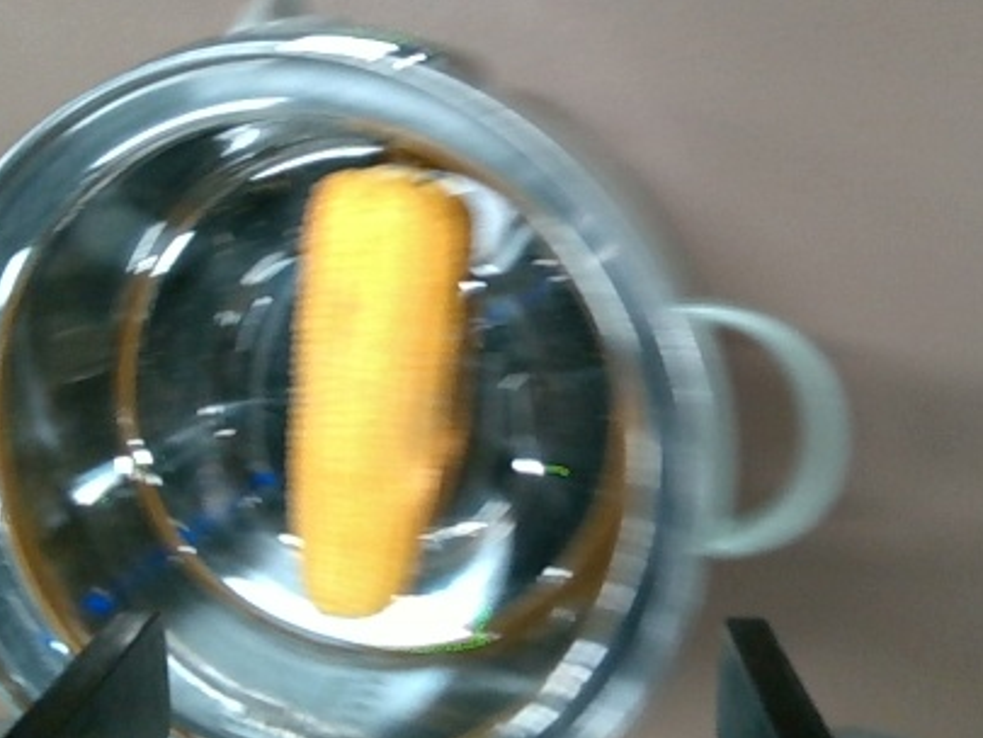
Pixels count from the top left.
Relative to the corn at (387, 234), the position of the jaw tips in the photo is lower.
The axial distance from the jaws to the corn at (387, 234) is 13.5 cm.
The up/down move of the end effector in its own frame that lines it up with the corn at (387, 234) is 6.4 cm up.
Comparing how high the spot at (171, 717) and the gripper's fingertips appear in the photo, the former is lower.
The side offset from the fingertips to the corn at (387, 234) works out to 2.7 cm left.
